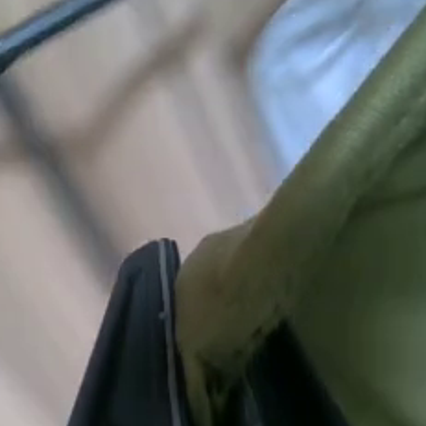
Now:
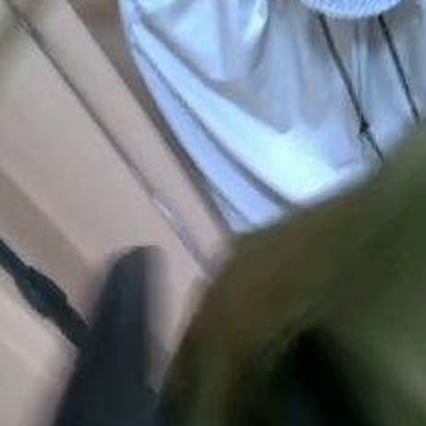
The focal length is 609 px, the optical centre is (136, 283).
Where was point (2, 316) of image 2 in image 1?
[83, 319]
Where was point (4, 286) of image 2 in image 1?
[95, 294]
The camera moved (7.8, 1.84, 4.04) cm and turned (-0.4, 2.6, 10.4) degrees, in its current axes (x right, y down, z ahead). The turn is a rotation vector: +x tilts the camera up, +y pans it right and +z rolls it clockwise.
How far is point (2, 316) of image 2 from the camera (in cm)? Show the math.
Match in image 1: (83, 319)
Lens distortion: small
Without the rotation = (83, 319) rotated by (0.4, -2.6, -10.4) degrees = (62, 326)
Disparity in x = 62 - 2 = 60 px
Pixels from centre = 62 - 136 = -74 px
Depth = (focal length * move right - pixels from centre * move ahead) / disparity = (609 * 7.8 - (-74) * 4.04) / 60 = (4750.2 - (-298.96)) / 60 = 5049.16 / 60 = 84.2 cm
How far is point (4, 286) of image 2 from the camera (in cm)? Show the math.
Match in image 1: (95, 294)
Lens distortion: small
Without the rotation = (95, 294) rotated by (0.4, -2.6, -10.4) degrees = (70, 300)
Disparity in x = 70 - 4 = 66 px
Pixels from centre = 70 - 136 = -66 px
Depth = (focal length * move right - pixels from centre * move ahead) / disparity = (609 * 7.8 - (-66) * 4.04) / 66 = (4750.2 - (-266.64)) / 66 = 5016.84 / 66 = 76.0 cm
